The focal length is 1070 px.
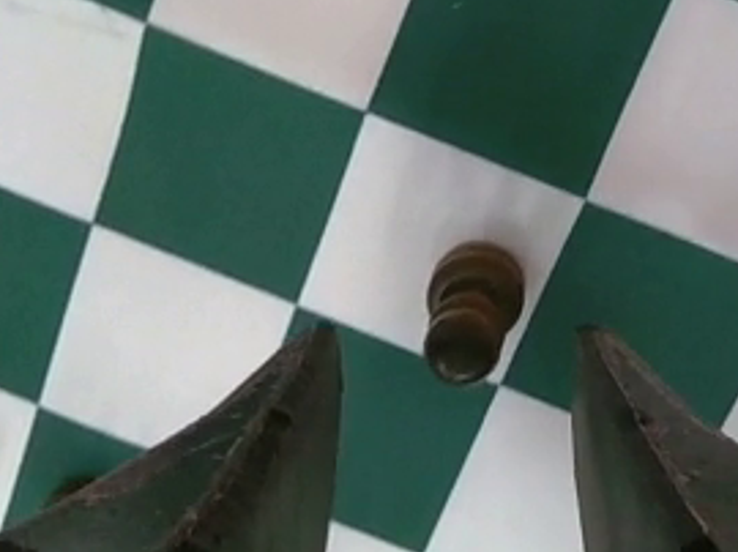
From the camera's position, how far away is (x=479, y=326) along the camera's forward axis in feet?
0.505

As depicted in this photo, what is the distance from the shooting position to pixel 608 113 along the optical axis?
6.44 inches

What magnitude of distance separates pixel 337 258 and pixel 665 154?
56 millimetres

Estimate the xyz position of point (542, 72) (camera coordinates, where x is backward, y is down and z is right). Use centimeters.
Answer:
(-16.3, -3.2, 2.7)

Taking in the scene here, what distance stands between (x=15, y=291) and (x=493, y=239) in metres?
0.084

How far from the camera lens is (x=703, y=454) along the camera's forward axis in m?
0.097

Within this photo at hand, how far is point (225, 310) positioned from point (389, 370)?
3.0 cm

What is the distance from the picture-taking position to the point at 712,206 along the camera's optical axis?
0.543 feet

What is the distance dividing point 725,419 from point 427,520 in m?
0.056

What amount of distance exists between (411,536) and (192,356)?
0.051 metres

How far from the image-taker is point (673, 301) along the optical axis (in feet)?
0.564

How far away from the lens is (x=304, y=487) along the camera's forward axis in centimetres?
11.7

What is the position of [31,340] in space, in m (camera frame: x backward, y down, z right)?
(-0.196, 0.011, -0.059)

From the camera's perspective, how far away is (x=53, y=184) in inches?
7.29

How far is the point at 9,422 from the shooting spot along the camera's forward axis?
0.666 ft

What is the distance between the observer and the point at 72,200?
0.186m

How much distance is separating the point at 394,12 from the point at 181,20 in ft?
0.112

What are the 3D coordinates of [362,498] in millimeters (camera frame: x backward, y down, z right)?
(-195, 40, -1)
